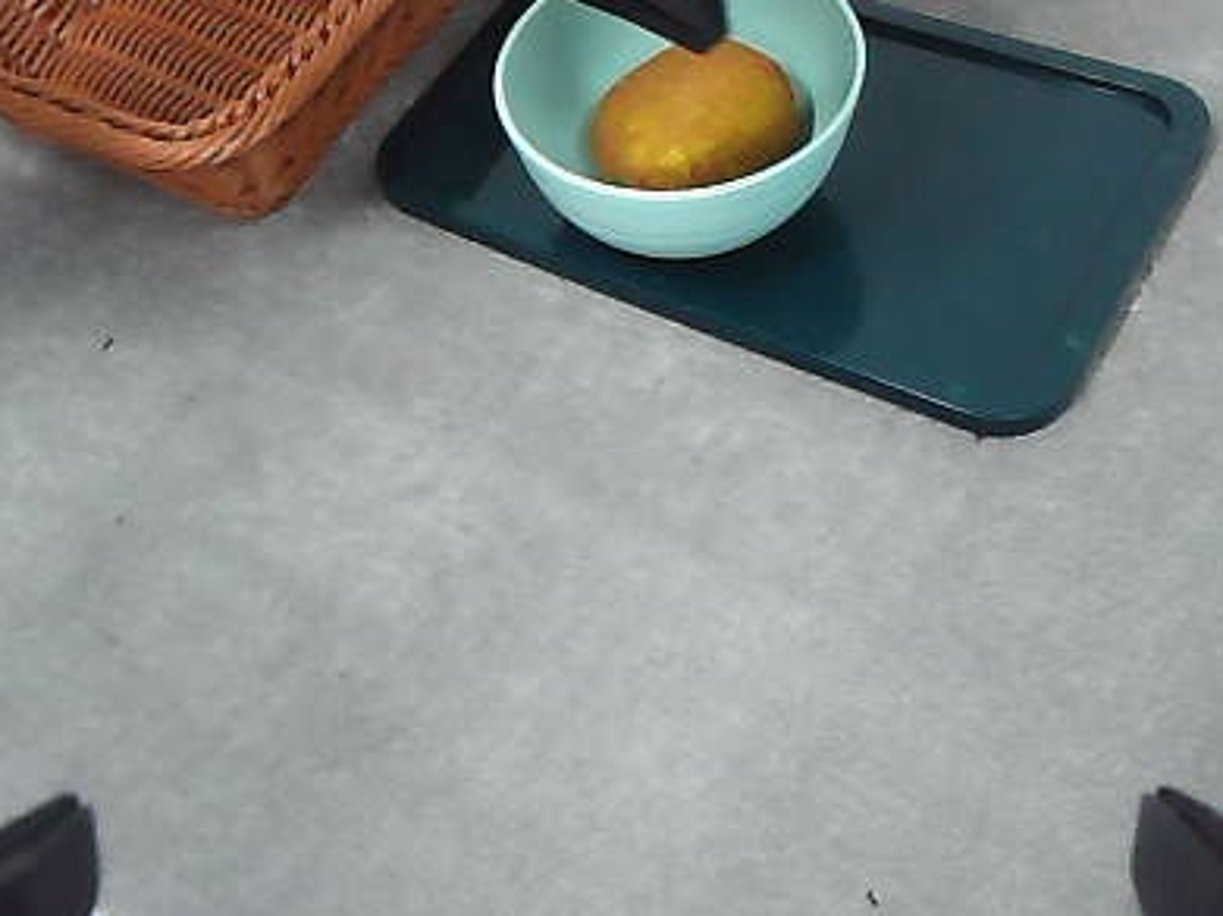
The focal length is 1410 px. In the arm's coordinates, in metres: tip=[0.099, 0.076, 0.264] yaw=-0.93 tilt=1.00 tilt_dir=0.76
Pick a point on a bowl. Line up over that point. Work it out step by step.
Bowl: pixel (572, 48)
Spot straight below the gripper: below the picture
Offset right in the picture ≈ -0.050 m
Offset up in the picture ≈ 0.364 m
Picture right, in the arm's axes = (cos(yaw), sin(yaw)) = (cos(-0.93), sin(-0.93)) = (0.598, -0.802)
Picture up, in the arm's axes = (-sin(yaw), cos(yaw)) = (0.802, 0.598)
Move = offset right × picture right + offset up × picture up = -0.050 × (0.598, -0.802) + 0.364 × (0.802, 0.598) = (0.262, 0.258) m
Goal = tip + move = (0.099, 0.076) + (0.262, 0.258) = (0.361, 0.334) m
Distance to move = √(0.262² + 0.258²) = 0.368 m
Lined up before moving (within 0.02 m)? 0.368 ≥ 0.02, so no
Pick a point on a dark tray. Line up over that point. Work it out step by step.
Dark tray: pixel (970, 252)
Spot straight below the gripper: below the picture
Offset right in the picture ≈ 0.078 m
Offset up in the picture ≈ 0.297 m
Picture right, in the arm's axes = (cos(yaw), sin(yaw)) = (cos(-0.93), sin(-0.93)) = (0.598, -0.802)
Picture up, in the arm's axes = (-sin(yaw), cos(yaw)) = (0.802, 0.598)
Move = offset right × picture right + offset up × picture up = 0.078 × (0.598, -0.802) + 0.297 × (0.802, 0.598) = (0.285, 0.115) m
Goal = tip + move = (0.099, 0.076) + (0.285, 0.115) = (0.384, 0.191) m
Distance to move = √(0.285² + 0.115²) = 0.307 m
Lined up before moving (within 0.02 m)? 0.307 ≥ 0.02, so no
